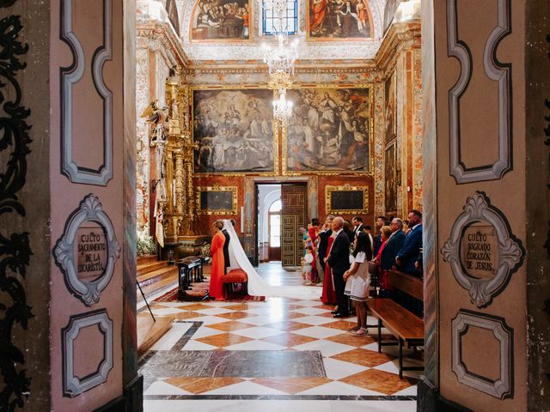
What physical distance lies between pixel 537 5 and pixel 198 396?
13.5 ft

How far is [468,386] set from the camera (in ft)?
10.3

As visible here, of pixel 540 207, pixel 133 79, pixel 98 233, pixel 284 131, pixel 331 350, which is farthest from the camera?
pixel 284 131

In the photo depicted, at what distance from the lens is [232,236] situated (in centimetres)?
1021

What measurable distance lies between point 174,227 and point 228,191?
3.87 m

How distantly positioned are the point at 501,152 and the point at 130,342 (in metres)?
3.03

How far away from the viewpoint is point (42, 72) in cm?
277

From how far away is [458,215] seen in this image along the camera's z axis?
3252 millimetres

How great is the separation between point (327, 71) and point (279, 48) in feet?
16.8

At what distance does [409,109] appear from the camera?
569 inches

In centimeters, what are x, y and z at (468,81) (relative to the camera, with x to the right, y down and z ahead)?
(136, -88, 318)

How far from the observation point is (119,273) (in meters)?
3.45

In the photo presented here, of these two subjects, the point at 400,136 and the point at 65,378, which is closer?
the point at 65,378

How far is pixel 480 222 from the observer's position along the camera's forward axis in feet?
10.00

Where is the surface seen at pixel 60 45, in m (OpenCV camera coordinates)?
(-1.37, -1.02, 2.89)

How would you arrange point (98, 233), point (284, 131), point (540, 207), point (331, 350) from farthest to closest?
point (284, 131)
point (331, 350)
point (98, 233)
point (540, 207)

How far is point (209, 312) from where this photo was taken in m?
8.60

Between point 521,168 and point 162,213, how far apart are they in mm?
12522

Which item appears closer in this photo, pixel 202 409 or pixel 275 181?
pixel 202 409

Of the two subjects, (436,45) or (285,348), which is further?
(285,348)

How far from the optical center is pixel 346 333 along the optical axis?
684 cm

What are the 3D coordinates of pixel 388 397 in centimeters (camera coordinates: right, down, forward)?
(108, 182, 429)

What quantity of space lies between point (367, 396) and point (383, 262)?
377 centimetres
